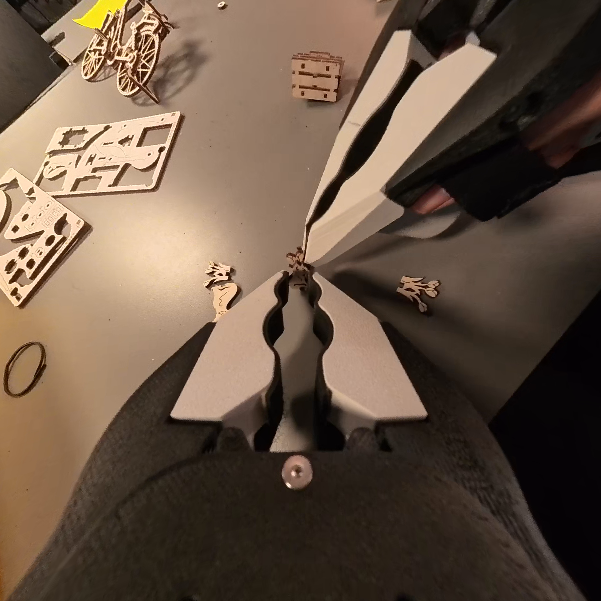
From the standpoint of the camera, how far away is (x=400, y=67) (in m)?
0.09

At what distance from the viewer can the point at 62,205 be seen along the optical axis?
0.24 metres

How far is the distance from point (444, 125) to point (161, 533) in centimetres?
11.5

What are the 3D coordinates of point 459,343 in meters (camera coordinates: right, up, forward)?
(0.081, -0.022, 0.129)

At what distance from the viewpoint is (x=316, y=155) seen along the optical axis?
191 millimetres

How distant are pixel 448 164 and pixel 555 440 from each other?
0.407 feet

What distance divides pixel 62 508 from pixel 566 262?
0.31 metres

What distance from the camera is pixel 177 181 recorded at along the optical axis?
219 millimetres

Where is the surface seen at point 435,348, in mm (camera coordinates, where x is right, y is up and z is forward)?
(70, -25, 131)

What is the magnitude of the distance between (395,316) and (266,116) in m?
0.20

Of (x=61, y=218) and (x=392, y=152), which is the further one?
(x=61, y=218)

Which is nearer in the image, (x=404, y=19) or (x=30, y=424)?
(x=404, y=19)

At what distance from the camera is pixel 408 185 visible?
0.277 ft

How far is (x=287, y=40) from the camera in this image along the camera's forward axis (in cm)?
24.5

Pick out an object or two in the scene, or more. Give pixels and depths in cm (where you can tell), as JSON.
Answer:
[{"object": "grey table", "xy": [227, 201], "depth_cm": 19.8}, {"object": "rubber band", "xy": [24, 364]}, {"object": "bicycle model", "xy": [125, 48], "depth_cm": 27.3}, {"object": "small crate", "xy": [317, 76], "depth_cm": 18.9}]

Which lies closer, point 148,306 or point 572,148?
point 572,148

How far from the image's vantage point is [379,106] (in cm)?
10.1

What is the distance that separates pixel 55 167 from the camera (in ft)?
0.87
